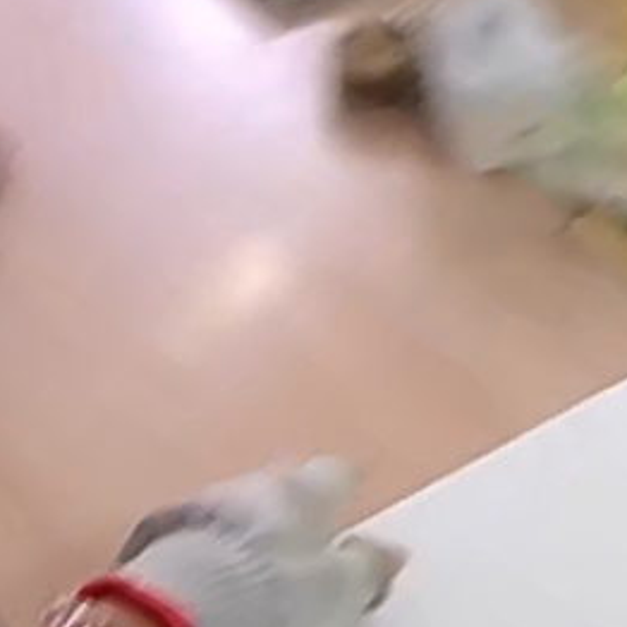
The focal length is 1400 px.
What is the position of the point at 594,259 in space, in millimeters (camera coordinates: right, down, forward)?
(203, -38, 1013)

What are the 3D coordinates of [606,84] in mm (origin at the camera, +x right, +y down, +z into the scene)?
(231, -179, 1117)

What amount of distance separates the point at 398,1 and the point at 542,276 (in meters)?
0.35

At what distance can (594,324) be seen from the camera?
3.149ft

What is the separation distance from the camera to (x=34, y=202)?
102.9 centimetres

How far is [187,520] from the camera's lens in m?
0.52

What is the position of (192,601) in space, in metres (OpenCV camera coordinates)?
(-0.043, 0.102, 0.493)

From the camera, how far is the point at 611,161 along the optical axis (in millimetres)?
1068

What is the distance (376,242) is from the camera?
1.01 m

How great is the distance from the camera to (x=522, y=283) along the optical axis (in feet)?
3.24

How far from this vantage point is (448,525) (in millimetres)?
626

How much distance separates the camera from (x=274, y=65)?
1.18 m

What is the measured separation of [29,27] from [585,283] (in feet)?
2.74

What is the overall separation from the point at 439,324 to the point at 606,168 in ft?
0.71

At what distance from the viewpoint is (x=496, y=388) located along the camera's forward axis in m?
0.90
